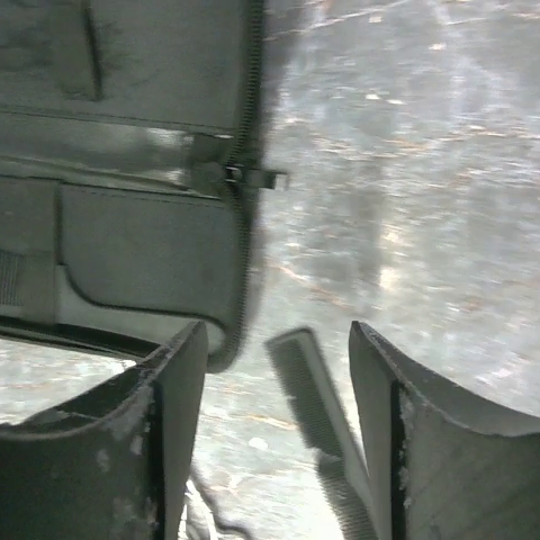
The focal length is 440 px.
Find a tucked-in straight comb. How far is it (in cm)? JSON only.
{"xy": [297, 357], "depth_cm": 23.5}
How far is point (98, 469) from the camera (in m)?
0.063
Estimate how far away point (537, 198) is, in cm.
20.4
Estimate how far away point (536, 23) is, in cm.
18.8
